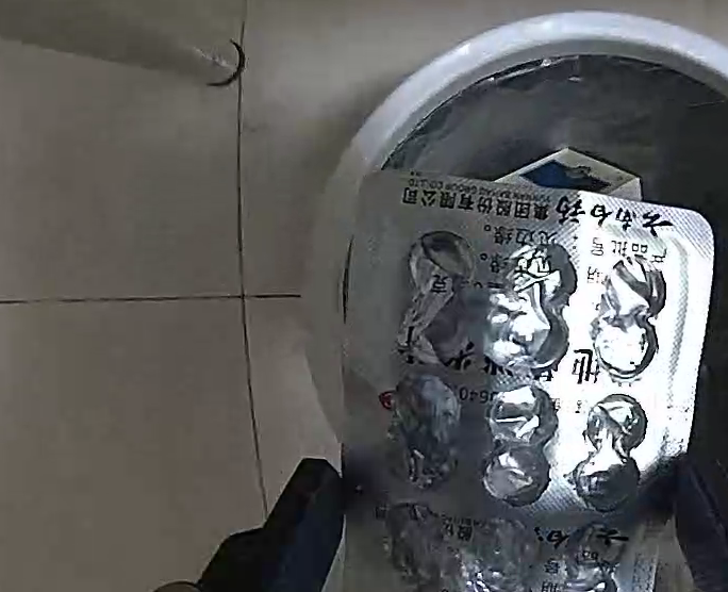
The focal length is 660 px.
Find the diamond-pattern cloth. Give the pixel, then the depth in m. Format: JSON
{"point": null, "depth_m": null}
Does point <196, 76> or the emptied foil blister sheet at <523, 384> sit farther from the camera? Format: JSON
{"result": "point <196, 76>"}
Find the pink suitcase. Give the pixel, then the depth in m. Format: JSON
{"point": null, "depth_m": null}
